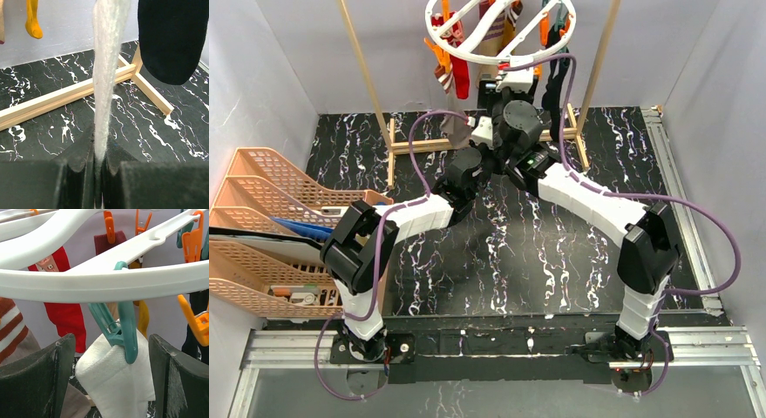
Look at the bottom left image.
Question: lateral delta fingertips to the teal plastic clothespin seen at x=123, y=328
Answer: right: 0.010 m

